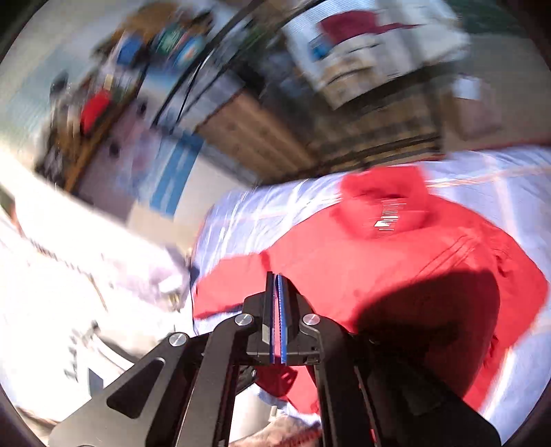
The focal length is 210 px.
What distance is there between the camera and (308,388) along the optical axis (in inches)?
12.24

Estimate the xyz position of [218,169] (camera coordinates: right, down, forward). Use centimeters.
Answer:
(-39.5, -38.5, 141.3)

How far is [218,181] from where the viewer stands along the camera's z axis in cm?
141.2

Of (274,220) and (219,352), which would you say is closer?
(219,352)

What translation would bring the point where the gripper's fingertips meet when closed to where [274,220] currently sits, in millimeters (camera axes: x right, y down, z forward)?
(-2, -48, 521)

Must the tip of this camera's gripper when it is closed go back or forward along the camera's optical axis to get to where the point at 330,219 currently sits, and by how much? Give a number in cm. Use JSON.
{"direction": "forward", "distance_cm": 34.1}

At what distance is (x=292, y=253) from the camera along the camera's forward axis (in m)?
0.508

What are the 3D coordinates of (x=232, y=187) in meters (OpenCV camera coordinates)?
(-0.305, -0.263, 1.497)

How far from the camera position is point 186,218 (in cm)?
121.9

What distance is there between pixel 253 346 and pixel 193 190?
1327mm

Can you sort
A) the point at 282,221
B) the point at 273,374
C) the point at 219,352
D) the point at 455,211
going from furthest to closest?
the point at 282,221 → the point at 273,374 → the point at 455,211 → the point at 219,352

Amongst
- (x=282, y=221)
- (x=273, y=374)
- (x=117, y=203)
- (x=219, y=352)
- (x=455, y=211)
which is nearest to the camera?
(x=219, y=352)

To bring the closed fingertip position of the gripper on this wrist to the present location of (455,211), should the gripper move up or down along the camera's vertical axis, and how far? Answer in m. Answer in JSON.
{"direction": "up", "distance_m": 0.058}

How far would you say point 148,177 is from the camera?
105.8cm

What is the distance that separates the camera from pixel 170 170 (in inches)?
45.76

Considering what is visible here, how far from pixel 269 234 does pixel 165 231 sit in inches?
30.63

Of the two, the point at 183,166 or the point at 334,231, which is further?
the point at 183,166

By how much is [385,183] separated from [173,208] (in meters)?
1.141

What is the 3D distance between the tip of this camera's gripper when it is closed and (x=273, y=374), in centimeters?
37.6

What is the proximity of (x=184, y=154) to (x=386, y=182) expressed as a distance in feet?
4.051

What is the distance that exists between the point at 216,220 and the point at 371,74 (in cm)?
110.6

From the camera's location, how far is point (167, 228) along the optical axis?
1.123 meters

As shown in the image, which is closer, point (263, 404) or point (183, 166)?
point (263, 404)

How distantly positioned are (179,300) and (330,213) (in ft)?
2.615

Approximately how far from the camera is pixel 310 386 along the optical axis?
31.0 cm

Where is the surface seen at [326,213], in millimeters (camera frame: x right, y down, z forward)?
(122, -24, 486)

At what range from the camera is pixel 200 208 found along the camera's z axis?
4.261 feet
